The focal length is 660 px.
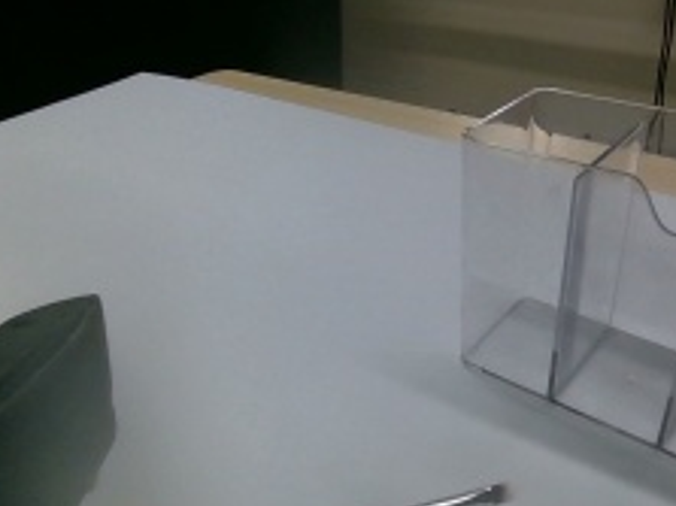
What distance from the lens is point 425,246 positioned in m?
0.35

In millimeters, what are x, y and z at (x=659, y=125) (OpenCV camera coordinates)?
(116, -46, 233)

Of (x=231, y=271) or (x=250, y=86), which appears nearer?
(x=231, y=271)

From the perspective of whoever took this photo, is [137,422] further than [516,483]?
Yes

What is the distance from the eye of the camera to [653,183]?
0.799 feet

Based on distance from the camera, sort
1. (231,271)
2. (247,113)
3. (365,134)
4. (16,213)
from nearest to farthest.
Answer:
(231,271) < (16,213) < (365,134) < (247,113)

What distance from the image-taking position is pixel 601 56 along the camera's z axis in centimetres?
142.1

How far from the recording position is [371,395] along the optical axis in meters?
0.26

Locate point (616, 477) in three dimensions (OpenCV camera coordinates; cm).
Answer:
(9.5, 7.6, 21.7)

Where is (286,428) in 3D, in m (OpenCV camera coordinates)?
(-0.019, 0.067, 0.250)

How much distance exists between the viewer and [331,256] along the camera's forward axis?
353 mm

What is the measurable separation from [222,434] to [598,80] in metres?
1.42

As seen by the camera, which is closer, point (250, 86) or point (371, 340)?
point (371, 340)

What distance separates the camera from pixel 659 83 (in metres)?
1.37

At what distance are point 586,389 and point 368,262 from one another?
0.14 m

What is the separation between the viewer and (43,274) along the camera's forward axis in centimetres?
36.2

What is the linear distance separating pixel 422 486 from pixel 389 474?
0.01 meters

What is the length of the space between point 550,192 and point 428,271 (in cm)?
13.2

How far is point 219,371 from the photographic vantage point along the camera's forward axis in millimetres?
282

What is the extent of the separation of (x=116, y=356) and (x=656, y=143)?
239mm

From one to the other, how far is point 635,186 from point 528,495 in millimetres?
106

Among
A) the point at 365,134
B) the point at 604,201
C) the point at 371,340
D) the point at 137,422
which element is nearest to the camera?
the point at 604,201

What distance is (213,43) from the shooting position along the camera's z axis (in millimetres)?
1200
